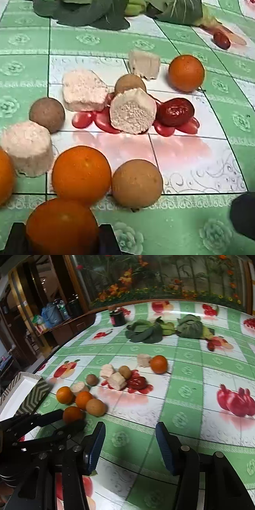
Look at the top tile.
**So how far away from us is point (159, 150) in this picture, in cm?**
18

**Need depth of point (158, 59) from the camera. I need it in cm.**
23

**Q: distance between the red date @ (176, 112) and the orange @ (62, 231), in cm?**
12

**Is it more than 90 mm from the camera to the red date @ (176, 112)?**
Yes.

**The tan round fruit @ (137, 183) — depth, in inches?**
5

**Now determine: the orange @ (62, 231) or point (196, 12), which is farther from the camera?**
point (196, 12)

